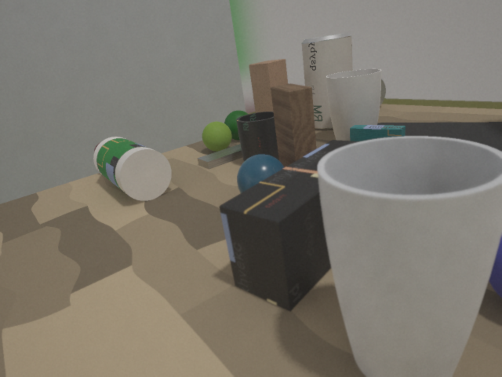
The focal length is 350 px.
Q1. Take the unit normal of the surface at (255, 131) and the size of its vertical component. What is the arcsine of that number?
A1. 0°

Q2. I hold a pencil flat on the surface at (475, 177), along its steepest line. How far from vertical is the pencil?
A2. 2°

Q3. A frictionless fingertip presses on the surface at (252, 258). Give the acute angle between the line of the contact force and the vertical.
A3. 90°

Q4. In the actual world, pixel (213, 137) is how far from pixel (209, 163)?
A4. 0.056m

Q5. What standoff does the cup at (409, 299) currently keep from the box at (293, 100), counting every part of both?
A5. 0.146m

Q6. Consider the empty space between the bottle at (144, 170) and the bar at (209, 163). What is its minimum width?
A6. 0.056m

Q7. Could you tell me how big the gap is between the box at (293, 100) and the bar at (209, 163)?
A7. 0.097m

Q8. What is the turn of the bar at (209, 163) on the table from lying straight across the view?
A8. 36°

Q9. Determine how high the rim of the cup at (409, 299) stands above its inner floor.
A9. 0.083m

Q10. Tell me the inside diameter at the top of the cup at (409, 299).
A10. 0.052m

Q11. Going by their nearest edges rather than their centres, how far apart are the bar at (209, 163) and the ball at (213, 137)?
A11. 0.012m

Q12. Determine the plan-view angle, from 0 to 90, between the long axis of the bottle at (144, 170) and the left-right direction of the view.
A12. 53°

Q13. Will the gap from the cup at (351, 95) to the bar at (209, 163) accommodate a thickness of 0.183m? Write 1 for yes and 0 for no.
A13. 0

